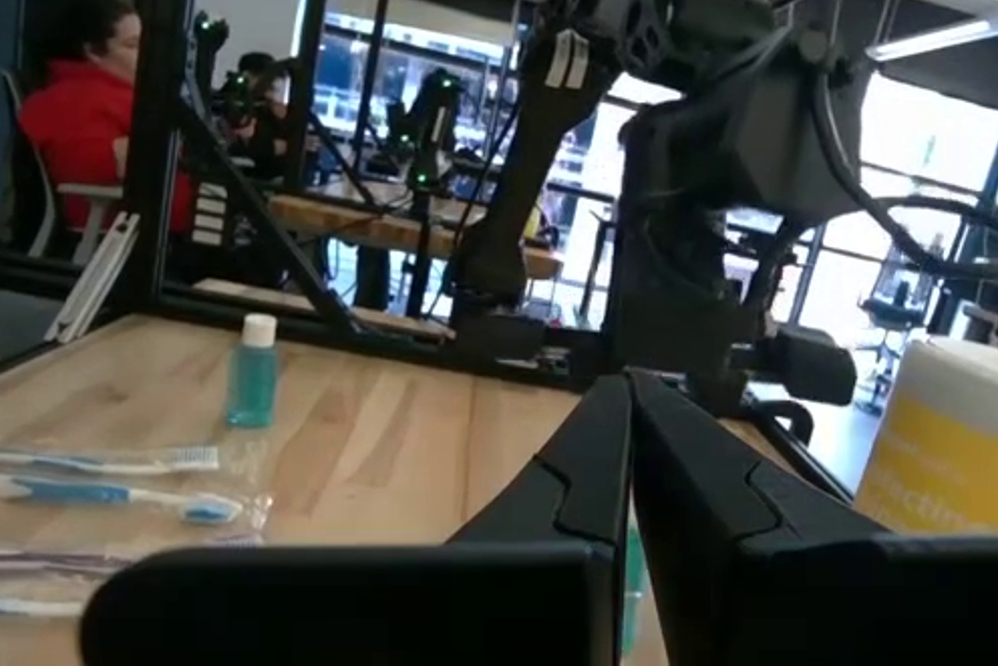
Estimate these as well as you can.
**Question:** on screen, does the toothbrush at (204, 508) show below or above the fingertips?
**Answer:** In the camera image, the toothbrush at (204, 508) is below the fingertips.

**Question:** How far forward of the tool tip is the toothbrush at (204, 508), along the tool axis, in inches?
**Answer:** The toothbrush at (204, 508) is 9.1 inches ahead.

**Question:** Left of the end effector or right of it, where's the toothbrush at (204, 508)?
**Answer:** Left, I think.

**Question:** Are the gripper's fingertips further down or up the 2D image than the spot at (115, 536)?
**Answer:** The gripper's fingertips are further up in the 2D image.

